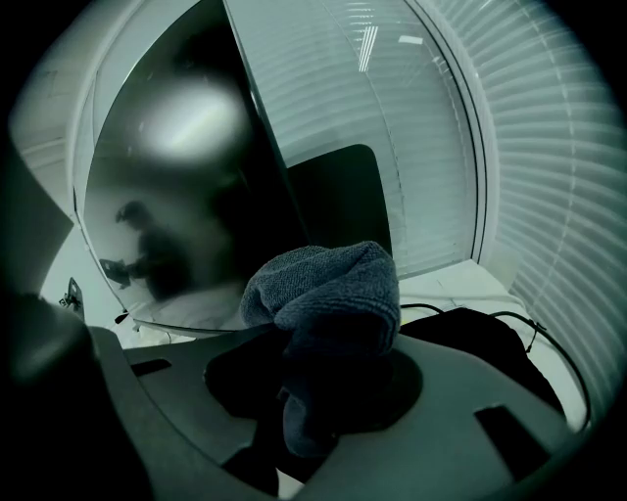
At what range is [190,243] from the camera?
13.6 cm

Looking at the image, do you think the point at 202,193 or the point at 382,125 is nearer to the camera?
the point at 202,193

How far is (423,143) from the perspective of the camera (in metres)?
0.190

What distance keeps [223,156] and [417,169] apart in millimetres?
287

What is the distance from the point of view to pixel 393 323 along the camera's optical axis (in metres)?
0.061

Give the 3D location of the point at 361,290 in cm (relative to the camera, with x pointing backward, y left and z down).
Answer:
(-6.9, -2.3, 2.0)

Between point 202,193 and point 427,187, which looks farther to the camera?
point 427,187

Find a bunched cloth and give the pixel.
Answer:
[327,284]

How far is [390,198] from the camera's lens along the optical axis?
0.232 metres

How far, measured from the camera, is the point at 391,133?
19.4 centimetres

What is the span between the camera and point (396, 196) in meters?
0.229

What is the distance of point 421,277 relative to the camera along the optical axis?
0.925 ft

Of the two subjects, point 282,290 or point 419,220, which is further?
point 419,220

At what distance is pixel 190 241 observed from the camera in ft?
0.443

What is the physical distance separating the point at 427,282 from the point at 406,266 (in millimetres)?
78

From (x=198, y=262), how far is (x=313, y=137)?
24.6 centimetres

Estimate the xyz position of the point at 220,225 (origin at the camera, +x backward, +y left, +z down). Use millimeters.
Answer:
(-131, 91, -23)

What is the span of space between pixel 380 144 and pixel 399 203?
0.345 ft
